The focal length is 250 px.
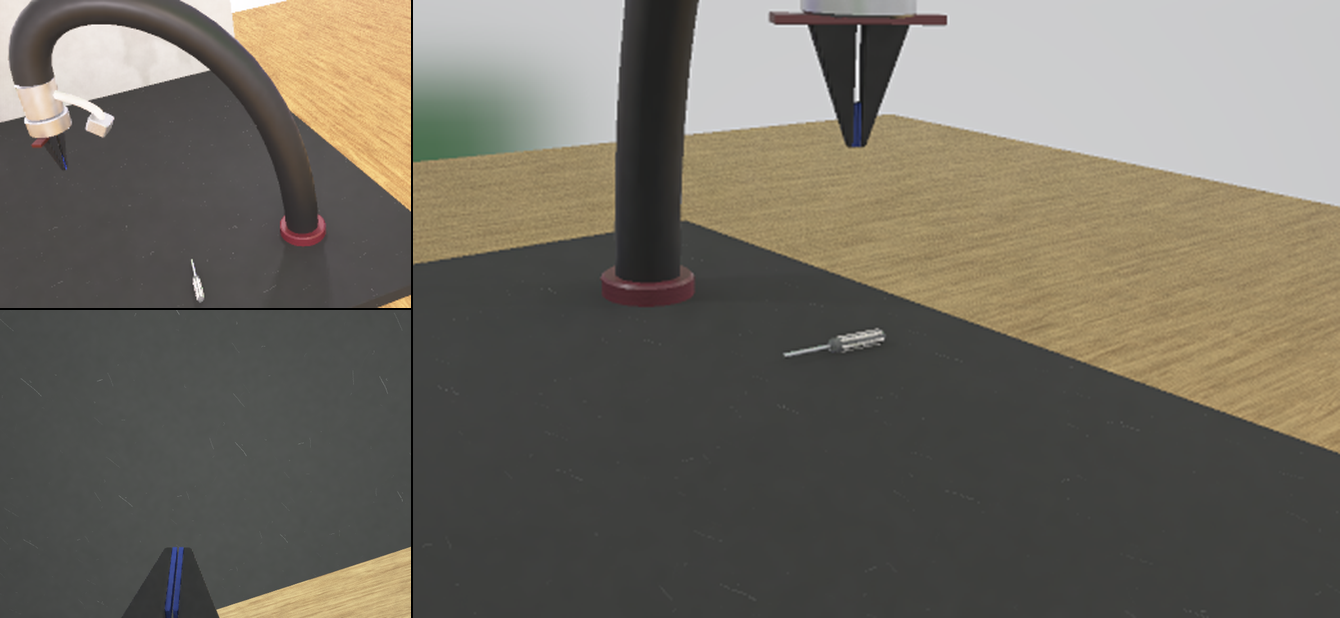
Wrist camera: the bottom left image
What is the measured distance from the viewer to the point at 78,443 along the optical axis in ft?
1.072

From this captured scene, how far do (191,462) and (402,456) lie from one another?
11.49 inches

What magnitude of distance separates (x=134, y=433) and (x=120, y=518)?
0.481 feet

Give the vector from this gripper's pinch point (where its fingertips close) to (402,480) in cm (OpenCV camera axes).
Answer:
(30.0, -1.5, 25.7)

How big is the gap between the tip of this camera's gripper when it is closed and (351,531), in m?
0.401

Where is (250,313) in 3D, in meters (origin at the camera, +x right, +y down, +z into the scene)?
(0.046, -0.156, 0.261)

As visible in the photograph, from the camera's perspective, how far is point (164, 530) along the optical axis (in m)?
0.404

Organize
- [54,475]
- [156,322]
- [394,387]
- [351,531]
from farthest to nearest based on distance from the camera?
[351,531] → [54,475] → [394,387] → [156,322]

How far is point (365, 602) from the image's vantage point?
1.815 m

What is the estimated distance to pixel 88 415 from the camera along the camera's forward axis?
1.015ft

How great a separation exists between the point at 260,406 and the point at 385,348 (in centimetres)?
14.7

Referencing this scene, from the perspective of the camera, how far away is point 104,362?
280mm

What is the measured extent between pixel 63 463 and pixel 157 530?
6.62 inches

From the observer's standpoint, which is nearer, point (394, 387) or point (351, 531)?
point (394, 387)

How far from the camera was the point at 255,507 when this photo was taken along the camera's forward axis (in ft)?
1.267

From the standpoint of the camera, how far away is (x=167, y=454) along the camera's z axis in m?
0.338

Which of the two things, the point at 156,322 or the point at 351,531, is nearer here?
the point at 156,322

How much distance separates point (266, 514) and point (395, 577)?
1.871 metres

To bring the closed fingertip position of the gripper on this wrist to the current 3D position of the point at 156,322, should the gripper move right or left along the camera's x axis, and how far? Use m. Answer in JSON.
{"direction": "left", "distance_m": 0.039}

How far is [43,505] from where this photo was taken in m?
0.373

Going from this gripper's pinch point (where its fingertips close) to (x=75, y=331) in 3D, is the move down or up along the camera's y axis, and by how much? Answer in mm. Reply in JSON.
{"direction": "up", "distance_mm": 178}

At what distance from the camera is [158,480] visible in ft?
1.173

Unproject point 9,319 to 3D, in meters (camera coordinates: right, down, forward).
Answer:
(-0.199, -0.147, 0.258)

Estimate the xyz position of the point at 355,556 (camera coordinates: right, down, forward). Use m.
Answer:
(0.263, 0.164, 0.447)

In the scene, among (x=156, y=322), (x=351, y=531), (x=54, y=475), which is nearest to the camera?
(x=156, y=322)

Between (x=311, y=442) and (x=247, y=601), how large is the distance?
68.47 inches
